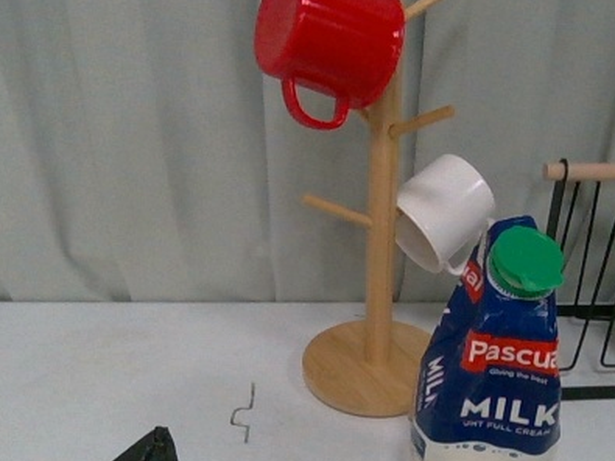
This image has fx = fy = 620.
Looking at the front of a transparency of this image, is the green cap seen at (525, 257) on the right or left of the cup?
right
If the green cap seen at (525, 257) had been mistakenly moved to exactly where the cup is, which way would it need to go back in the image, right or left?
right
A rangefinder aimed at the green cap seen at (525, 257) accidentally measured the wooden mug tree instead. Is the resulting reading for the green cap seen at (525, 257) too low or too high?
too high
